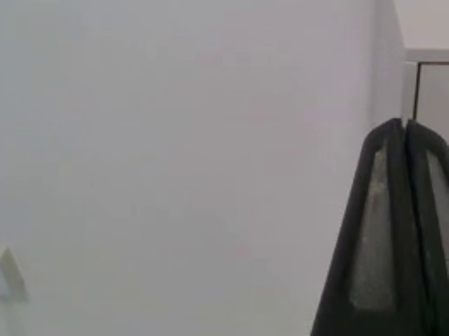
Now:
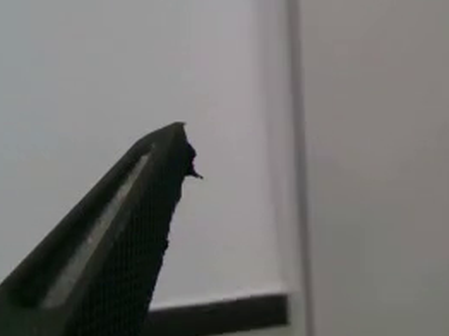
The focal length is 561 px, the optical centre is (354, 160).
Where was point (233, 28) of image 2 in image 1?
[347, 136]
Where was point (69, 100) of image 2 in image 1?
[196, 182]
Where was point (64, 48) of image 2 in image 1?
[196, 142]
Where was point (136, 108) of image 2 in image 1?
[252, 193]
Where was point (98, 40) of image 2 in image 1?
[226, 137]
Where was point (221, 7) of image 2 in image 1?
[338, 118]
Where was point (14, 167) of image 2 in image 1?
[144, 229]
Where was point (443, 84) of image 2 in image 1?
out of view
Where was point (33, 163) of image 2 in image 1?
[159, 228]
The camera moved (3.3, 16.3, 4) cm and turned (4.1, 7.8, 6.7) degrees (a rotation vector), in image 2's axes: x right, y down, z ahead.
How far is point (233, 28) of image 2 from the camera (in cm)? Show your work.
In image 1: (347, 136)
Lens distortion: small
Without the rotation = (347, 136) rotated by (-4.1, -7.8, -6.7) degrees = (270, 182)
Disparity in y = 182 - 28 = 154 px
Pixels from centre = 182 - 160 = 22 px
Depth = (focal length * move down - pixels from centre * move ahead) / disparity = (561 * 16.3 - 22 * 4) / 154 = (9144.3 - 88) / 154 = 9056.3 / 154 = 58.8 cm
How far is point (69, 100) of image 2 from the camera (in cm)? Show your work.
In image 1: (196, 182)
Lens distortion: small
Without the rotation = (196, 182) rotated by (-4.1, -7.8, -6.7) degrees = (115, 248)
Disparity in y = 248 - 100 = 148 px
Pixels from centre = 248 - 160 = 88 px
Depth = (focal length * move down - pixels from centre * move ahead) / disparity = (561 * 16.3 - 88 * 4) / 148 = (9144.3 - 352) / 148 = 8792.3 / 148 = 59.4 cm
